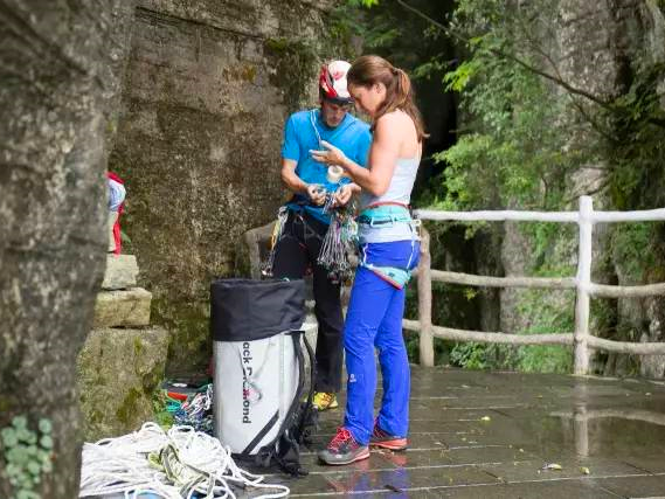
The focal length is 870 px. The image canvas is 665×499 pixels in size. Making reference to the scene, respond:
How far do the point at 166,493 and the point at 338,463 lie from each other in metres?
0.95

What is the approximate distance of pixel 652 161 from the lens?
31.6 feet

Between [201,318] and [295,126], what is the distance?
2.14 m

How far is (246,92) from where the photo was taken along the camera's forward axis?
634cm

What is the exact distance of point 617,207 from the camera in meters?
10.1

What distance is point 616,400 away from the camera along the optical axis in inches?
222

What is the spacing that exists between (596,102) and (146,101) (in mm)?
6157

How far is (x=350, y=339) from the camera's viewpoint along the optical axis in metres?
3.82

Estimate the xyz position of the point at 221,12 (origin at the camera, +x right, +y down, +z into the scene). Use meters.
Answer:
(-0.79, -1.69, 6.19)

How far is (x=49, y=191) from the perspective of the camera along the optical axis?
1.61 m

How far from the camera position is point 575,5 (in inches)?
448

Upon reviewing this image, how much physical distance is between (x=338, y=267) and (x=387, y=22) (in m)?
10.8

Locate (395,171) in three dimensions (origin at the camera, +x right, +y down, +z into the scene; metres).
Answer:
(0.27, -0.34, 3.79)

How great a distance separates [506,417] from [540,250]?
6929 mm

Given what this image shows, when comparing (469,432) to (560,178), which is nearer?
(469,432)

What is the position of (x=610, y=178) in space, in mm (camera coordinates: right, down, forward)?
(3229, -828, 10157)

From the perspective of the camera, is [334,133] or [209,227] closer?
[334,133]

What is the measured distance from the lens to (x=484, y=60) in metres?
11.9

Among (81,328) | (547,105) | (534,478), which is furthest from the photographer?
(547,105)

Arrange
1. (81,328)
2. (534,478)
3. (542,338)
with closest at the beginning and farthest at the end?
(81,328)
(534,478)
(542,338)

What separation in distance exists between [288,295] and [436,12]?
1248 centimetres

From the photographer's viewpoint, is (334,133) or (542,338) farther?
(542,338)

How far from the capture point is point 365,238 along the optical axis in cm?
383
